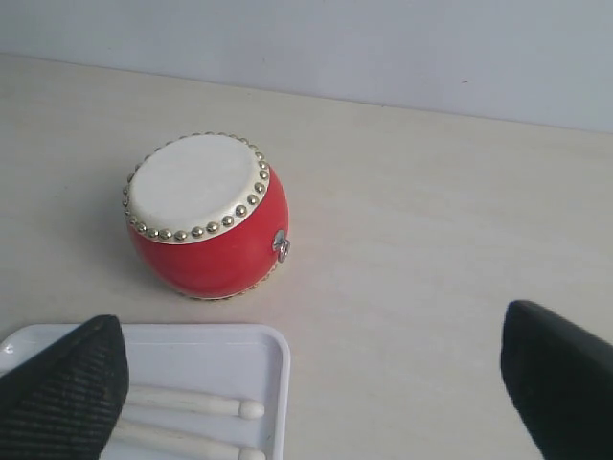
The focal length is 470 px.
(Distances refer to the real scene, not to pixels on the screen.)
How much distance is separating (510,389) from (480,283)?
0.317 meters

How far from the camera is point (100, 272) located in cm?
47.4

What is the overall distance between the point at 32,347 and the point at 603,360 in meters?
0.459

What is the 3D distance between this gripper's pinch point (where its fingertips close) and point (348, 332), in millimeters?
290

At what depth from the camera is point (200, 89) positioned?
2.201 feet

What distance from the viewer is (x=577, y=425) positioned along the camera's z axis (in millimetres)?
91

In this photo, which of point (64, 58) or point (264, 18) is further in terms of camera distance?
point (64, 58)

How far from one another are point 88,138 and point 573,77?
575mm

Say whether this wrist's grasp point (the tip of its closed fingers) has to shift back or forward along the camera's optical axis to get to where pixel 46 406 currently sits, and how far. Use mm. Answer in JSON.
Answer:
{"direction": "back", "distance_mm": 32}

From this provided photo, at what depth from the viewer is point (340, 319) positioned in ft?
1.339

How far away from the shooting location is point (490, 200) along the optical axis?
1.561ft

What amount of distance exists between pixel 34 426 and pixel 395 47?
525mm

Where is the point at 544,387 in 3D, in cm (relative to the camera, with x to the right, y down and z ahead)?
(5.1, 3.8, 10.1)

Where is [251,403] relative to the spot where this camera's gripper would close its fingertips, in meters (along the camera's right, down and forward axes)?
(-0.043, 0.116, 0.248)

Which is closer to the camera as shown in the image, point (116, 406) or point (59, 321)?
point (116, 406)

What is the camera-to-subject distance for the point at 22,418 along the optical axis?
80mm

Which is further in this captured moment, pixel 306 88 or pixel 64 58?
pixel 64 58

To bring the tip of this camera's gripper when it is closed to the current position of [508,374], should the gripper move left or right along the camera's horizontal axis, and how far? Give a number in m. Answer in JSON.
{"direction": "right", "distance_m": 0.049}

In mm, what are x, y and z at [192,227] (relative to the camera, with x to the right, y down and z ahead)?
(-86, 13, 360)

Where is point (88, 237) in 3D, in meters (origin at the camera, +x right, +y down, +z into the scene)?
(-0.231, 0.028, 0.507)

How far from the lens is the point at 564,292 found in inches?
15.78

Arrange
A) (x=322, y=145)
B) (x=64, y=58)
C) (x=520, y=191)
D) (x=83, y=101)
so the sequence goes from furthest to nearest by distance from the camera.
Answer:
(x=64, y=58) > (x=83, y=101) > (x=322, y=145) > (x=520, y=191)

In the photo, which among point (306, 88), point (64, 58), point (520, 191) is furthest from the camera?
point (64, 58)

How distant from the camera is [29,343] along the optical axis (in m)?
0.425

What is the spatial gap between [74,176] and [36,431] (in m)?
0.548

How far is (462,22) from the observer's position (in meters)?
0.487

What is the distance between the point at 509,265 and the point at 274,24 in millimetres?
380
